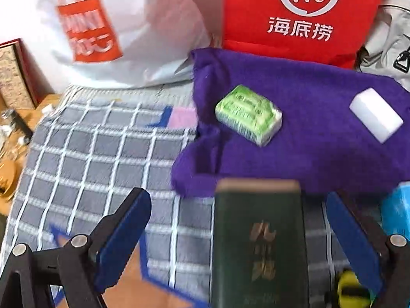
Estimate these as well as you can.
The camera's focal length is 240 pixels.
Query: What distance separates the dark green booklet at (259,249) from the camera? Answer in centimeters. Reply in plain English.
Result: Relative to the camera, the dark green booklet at (259,249) sits at a depth of 17.3 centimeters.
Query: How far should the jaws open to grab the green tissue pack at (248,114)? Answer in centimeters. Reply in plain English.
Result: The green tissue pack at (248,114) has a width of 8.1 centimeters.
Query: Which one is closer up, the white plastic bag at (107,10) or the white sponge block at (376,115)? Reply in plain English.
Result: Comparing the white plastic bag at (107,10) with the white sponge block at (376,115), the nearer to the camera is the white plastic bag.
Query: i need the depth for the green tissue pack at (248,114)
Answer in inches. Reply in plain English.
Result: The camera is separated from the green tissue pack at (248,114) by 11.4 inches.
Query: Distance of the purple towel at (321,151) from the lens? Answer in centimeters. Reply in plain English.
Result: Relative to the camera, the purple towel at (321,151) sits at a depth of 30.0 centimeters.
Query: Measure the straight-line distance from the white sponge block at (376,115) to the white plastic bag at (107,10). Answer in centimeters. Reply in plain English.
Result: The distance separating the white sponge block at (376,115) and the white plastic bag at (107,10) is roughly 37.6 centimeters.
